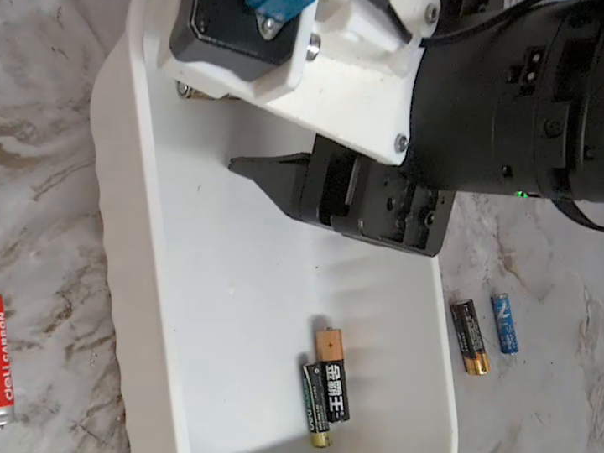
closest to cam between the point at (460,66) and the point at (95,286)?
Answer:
The point at (460,66)
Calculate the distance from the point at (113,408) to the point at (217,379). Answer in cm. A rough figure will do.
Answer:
Approx. 6 cm
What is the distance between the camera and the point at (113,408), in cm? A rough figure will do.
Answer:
Approx. 24 cm
